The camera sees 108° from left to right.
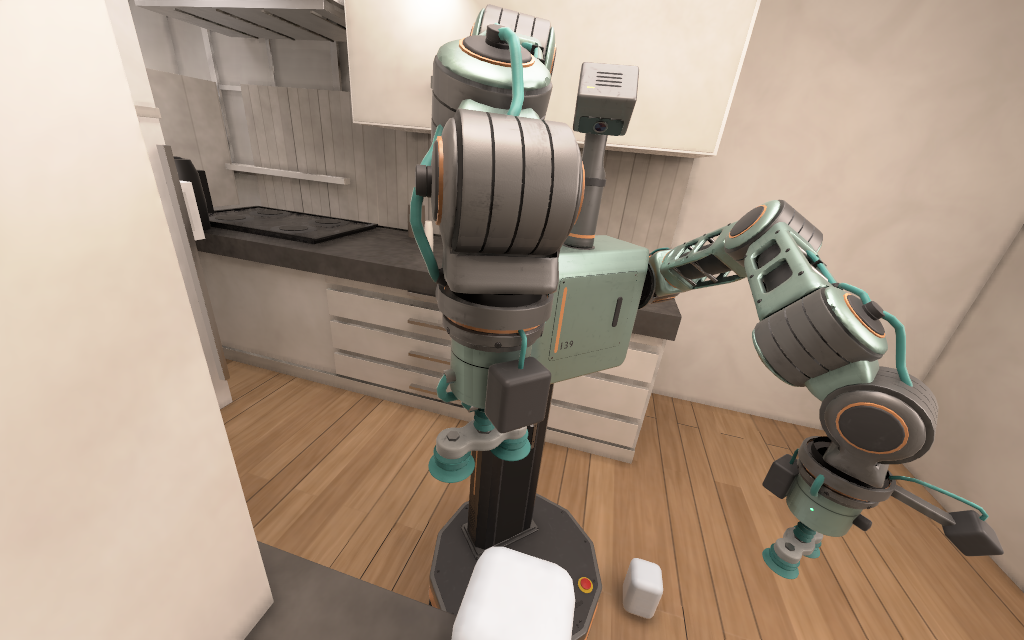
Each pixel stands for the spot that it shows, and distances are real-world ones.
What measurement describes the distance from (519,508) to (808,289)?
1.132m

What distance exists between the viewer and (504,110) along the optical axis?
0.685 ft

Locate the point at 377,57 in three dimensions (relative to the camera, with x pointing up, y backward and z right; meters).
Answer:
(1.254, -1.772, -0.642)

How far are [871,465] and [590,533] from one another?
154.2 centimetres

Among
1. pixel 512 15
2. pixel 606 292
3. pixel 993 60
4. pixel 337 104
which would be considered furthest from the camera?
pixel 337 104

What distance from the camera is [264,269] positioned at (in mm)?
2218

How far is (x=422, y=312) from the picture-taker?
2.010 metres

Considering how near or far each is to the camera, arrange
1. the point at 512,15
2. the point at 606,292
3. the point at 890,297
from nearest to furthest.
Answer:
the point at 512,15, the point at 606,292, the point at 890,297

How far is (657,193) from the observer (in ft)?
7.041

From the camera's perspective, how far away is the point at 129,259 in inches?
10.90

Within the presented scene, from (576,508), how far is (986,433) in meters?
2.043

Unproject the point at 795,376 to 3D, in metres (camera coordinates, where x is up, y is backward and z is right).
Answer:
(-0.052, -0.343, 0.262)

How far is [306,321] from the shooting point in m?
2.285

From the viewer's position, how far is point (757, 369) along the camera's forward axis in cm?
242.7

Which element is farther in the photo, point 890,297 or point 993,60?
point 890,297

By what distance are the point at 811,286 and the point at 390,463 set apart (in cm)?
192.4

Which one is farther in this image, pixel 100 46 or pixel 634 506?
pixel 634 506

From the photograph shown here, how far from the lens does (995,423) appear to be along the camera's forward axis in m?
1.782

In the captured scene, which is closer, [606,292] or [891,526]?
[606,292]

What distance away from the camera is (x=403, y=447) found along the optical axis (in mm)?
1983

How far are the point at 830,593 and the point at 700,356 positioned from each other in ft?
4.331

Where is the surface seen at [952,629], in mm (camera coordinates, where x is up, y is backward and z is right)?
(-1167, -1399, 1661)

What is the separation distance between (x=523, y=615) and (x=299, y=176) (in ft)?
9.932
